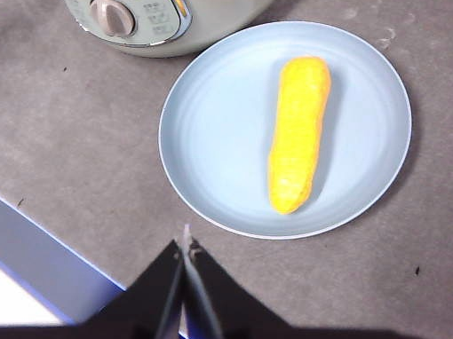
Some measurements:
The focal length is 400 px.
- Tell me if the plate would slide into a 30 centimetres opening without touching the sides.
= yes
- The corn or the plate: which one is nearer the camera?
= corn
